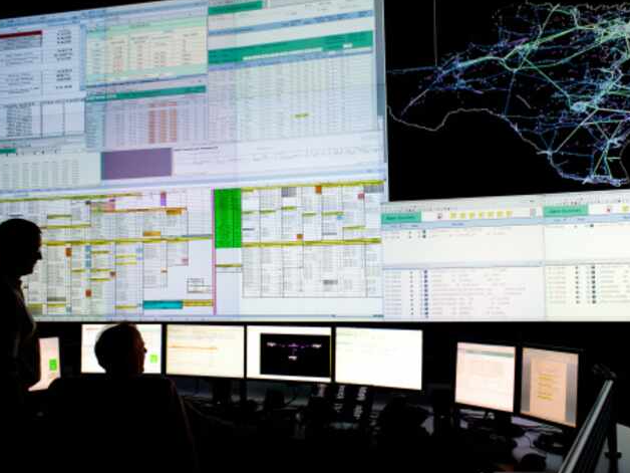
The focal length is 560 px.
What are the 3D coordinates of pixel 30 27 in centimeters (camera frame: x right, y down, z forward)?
(-172, -127, 349)

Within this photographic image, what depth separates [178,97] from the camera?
3176mm

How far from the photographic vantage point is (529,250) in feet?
8.40

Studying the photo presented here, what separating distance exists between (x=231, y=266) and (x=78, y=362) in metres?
1.05

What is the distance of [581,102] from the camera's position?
8.21 ft

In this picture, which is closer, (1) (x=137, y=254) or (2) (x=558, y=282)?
(2) (x=558, y=282)

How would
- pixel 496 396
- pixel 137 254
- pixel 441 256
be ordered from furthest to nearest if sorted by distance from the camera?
pixel 137 254 > pixel 441 256 > pixel 496 396

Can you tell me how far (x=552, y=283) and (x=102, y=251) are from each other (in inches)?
95.8

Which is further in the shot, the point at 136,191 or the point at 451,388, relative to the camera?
the point at 136,191

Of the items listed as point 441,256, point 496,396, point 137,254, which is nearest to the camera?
point 496,396

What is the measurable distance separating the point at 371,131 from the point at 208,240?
42.0 inches

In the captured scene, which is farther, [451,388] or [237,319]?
[237,319]

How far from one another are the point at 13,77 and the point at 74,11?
57cm

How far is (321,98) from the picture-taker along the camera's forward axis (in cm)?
293

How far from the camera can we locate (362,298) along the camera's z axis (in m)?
2.81

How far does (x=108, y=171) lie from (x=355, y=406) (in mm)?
1926

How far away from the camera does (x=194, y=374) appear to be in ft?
9.63

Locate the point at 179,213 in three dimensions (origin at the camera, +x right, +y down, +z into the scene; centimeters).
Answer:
(-75, -13, 315)

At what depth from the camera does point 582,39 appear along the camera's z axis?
98.5 inches

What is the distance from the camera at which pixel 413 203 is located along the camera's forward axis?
2.73 metres

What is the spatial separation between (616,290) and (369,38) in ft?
5.58

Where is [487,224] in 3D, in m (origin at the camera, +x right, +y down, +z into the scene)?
(0.82, -0.06, 2.63)

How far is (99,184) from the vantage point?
331cm
